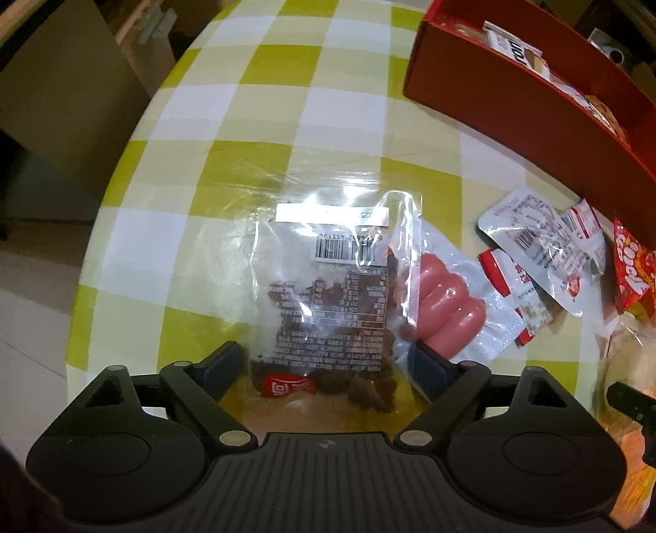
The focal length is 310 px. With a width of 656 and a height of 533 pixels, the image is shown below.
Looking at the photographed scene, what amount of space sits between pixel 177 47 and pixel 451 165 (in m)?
0.481

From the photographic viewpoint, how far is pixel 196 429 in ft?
0.220

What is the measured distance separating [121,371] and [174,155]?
149mm

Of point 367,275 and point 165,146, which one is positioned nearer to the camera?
point 367,275

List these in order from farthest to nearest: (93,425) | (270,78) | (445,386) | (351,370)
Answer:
(270,78)
(351,370)
(445,386)
(93,425)

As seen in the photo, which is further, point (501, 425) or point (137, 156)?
point (137, 156)

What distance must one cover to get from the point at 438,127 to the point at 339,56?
97mm

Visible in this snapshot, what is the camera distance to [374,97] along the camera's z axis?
0.185m

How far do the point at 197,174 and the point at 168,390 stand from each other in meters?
0.137

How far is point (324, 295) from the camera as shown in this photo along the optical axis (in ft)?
0.463

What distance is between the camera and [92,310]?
0.150 m

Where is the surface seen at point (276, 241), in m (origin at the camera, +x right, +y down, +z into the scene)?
(-0.025, -0.018, 0.148)

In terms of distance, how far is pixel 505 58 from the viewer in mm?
118

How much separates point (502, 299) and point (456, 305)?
0.039 m

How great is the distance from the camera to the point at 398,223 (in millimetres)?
149

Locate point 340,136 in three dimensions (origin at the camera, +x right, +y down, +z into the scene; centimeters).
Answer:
(0.8, -8.9, 17.7)

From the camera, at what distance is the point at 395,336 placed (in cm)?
13.7

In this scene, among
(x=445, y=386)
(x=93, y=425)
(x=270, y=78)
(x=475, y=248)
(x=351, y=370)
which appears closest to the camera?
(x=93, y=425)

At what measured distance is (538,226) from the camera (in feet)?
0.501

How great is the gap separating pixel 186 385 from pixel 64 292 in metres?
0.548

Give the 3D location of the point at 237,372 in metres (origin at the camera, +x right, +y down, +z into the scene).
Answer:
(-0.039, 0.041, 0.127)

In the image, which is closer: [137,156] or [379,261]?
[379,261]

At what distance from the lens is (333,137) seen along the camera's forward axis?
0.177 meters
